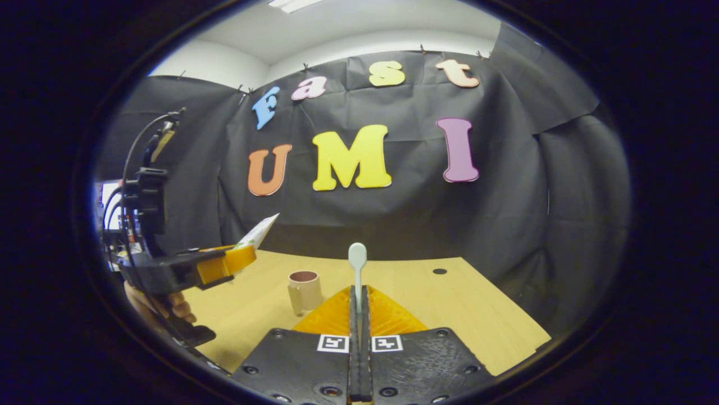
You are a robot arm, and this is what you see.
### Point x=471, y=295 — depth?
roughly 38.0 centimeters

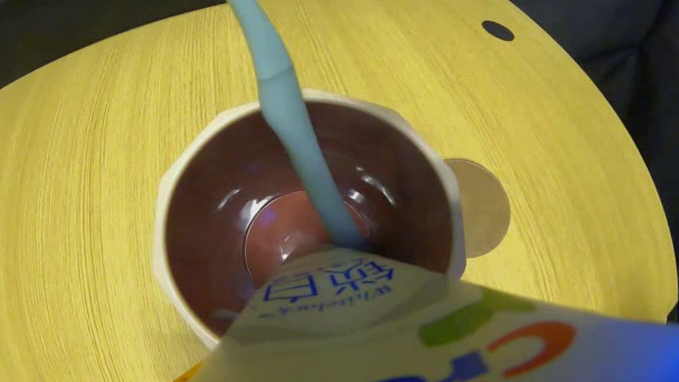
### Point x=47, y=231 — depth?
roughly 25.8 centimeters

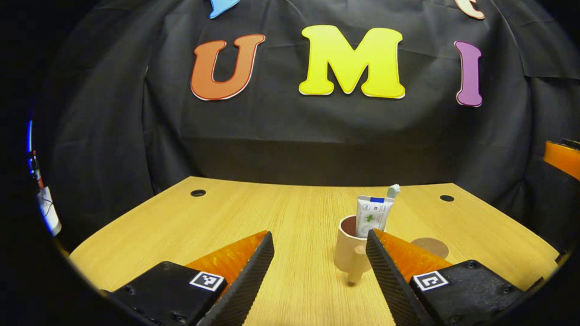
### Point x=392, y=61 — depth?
roughly 47.9 centimeters

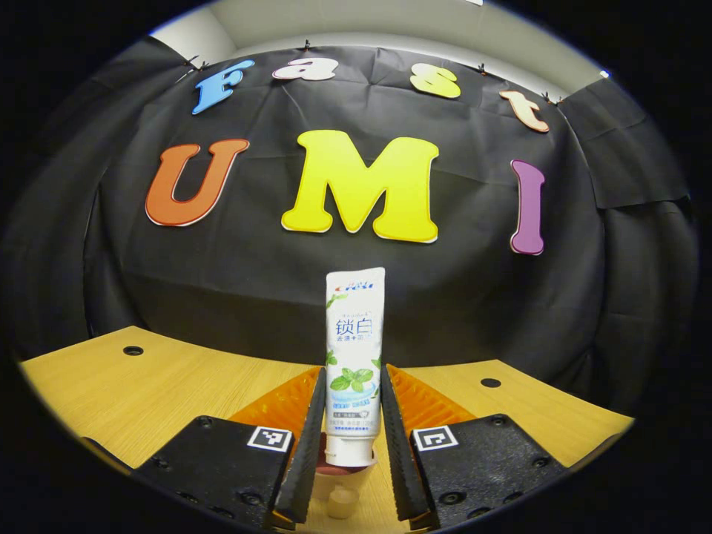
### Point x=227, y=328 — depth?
roughly 45.8 centimeters

